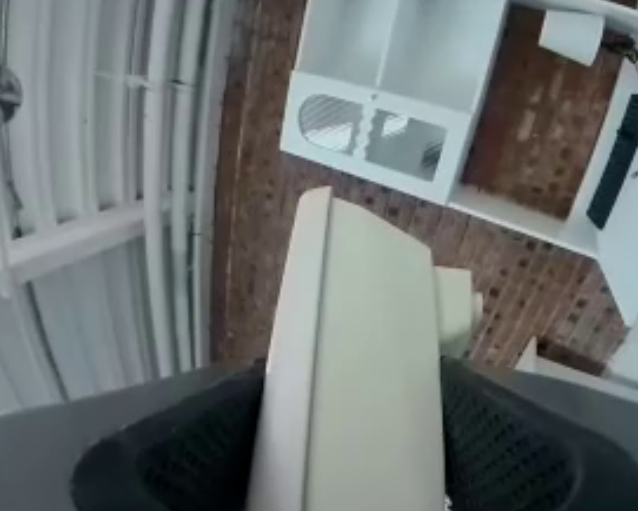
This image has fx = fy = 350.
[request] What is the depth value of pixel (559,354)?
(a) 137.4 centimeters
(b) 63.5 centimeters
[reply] a
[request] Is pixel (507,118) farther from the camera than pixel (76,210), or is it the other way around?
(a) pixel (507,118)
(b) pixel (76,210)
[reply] b
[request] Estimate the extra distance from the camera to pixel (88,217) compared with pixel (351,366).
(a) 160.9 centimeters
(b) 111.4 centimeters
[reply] a
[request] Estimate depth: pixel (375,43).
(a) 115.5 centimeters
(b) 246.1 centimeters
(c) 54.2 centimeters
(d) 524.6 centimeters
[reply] a
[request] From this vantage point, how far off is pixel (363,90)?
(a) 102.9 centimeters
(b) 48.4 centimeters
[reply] a
